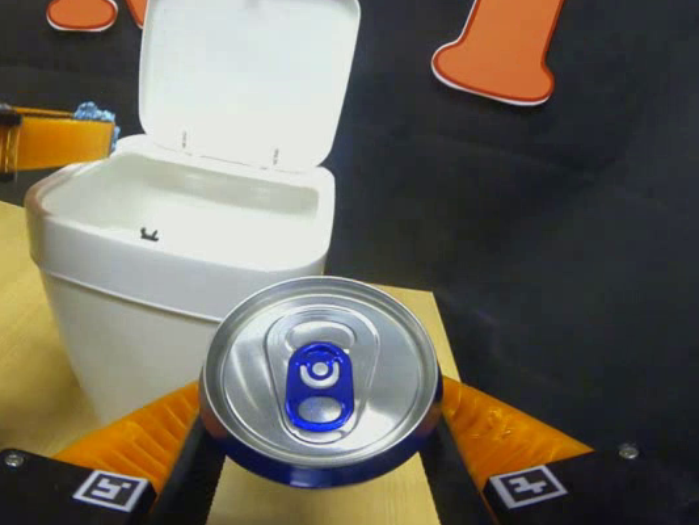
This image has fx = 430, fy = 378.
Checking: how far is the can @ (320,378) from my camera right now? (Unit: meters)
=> 0.104 m.
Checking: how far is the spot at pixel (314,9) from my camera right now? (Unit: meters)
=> 0.278 m.
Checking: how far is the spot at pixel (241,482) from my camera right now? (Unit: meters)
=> 0.360 m.
